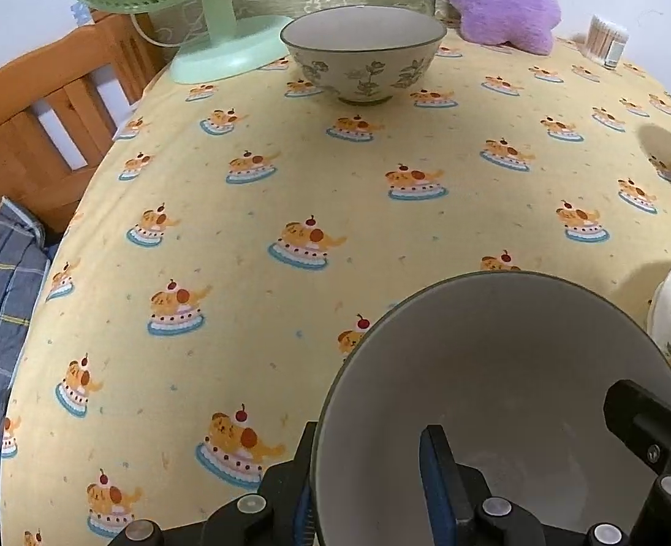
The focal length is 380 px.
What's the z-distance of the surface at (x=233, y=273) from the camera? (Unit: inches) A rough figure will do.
8 in from the camera.

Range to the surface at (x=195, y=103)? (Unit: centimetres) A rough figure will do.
That's 33 cm.

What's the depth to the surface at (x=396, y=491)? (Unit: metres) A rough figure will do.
Its depth is about 0.10 m.

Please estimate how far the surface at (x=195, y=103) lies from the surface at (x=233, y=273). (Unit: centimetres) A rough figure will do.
Around 23 cm, point to point.

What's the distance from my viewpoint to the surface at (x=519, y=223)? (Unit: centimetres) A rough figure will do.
21 cm, roughly.

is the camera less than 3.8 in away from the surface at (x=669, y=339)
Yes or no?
no

